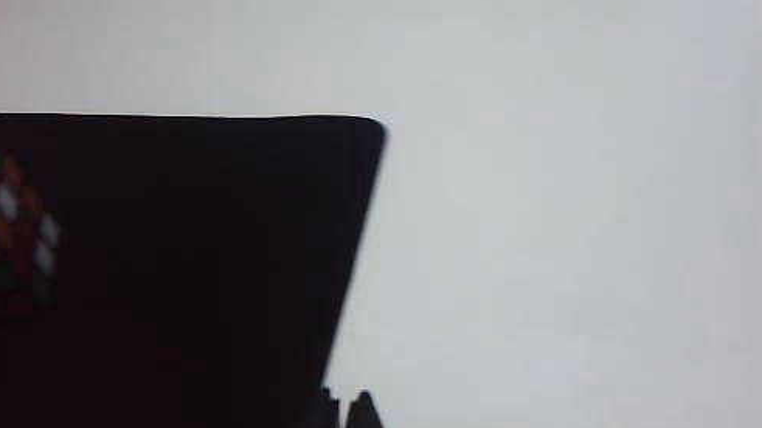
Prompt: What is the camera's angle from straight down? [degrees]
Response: 44 degrees.

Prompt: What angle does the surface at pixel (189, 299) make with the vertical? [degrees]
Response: 89 degrees.

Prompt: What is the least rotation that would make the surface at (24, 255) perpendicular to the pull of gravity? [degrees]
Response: 89 degrees.

